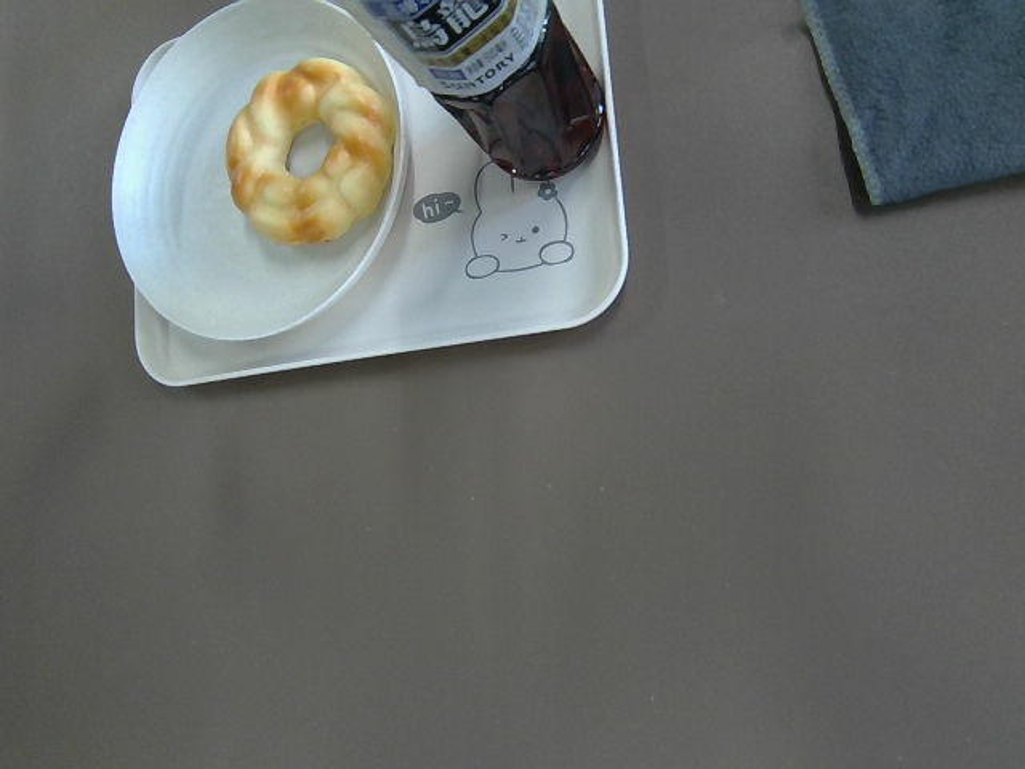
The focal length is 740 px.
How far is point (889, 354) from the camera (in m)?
0.323
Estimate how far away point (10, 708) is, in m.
0.473
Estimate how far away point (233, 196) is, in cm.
42.2
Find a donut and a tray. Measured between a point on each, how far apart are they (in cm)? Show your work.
Donut: at (314, 209), depth: about 40.0 cm
Tray: at (428, 295), depth: about 40.0 cm
Gap across the image: about 7.7 cm
Depth gap = 40.0 - 40.0 = 0.0 cm
Distance = sqrt(gap across the image^2 + depth gap^2) = sqrt(7.7^2 + 0.0^2) = 7.7 cm
